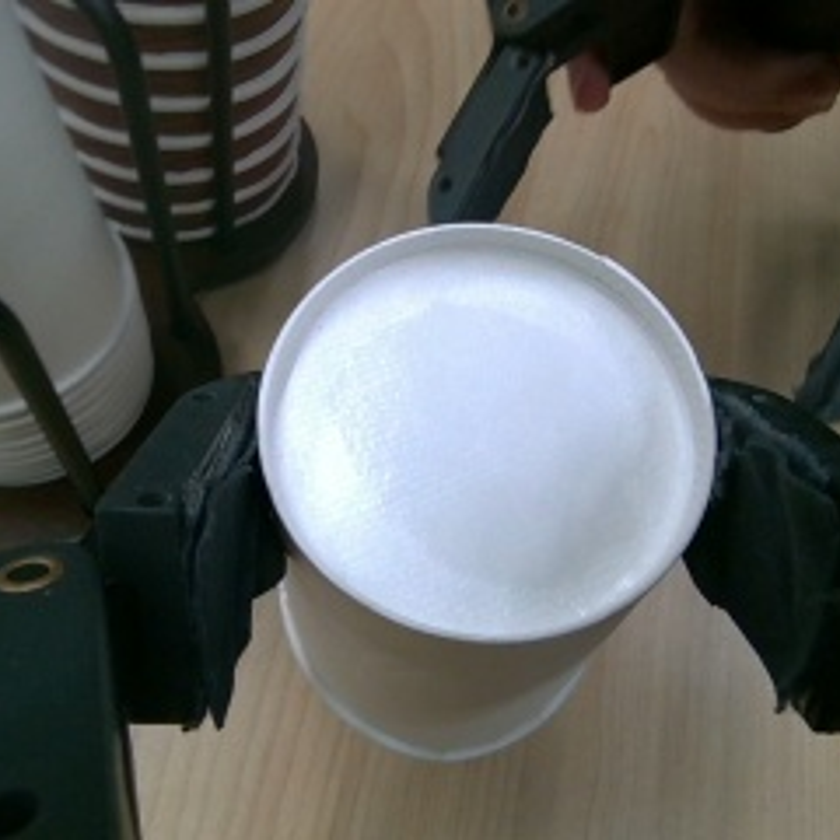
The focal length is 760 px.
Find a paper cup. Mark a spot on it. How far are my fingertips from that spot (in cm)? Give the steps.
Where the fingertips would meet: at (463, 470), depth ~ 11.4 cm
Paper cup: at (488, 414), depth ~ 9.0 cm
Forward = object depth - fingertip depth = 9.0 - 11.4 = -2.4 cm
Right of the fingertips ~ 0.1 cm
Down from the fingertips ~ -0.8 cm
Total distance = sqrt(forward**2 + right**2 + down**2) = sqrt((-2.4)**2 + 0.1**2 + (-0.8)**2) = 2.5 cm
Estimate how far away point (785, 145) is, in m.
0.356
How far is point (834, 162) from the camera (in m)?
0.356
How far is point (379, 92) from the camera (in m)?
0.331
